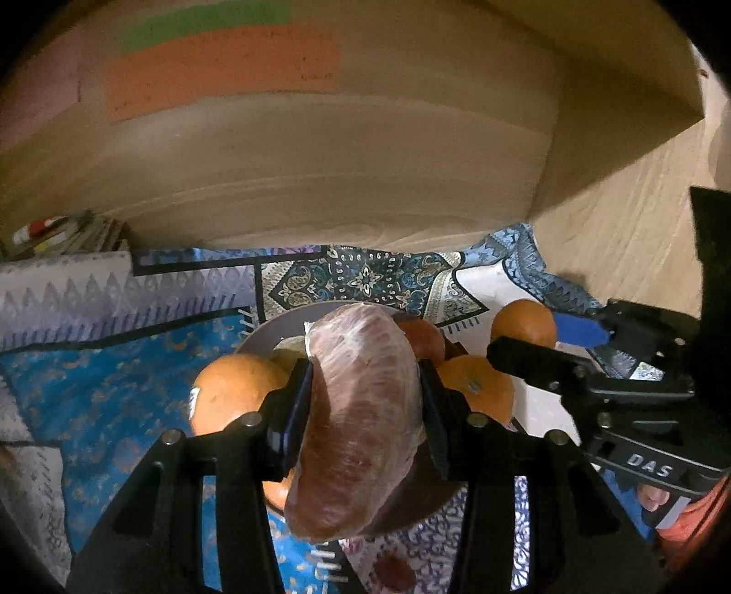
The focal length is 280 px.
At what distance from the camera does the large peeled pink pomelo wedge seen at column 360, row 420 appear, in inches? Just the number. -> 3.6
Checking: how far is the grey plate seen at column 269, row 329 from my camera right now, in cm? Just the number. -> 22.3
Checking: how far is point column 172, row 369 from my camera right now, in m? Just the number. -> 0.192
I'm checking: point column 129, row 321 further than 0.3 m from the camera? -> no
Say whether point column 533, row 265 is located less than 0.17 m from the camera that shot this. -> no
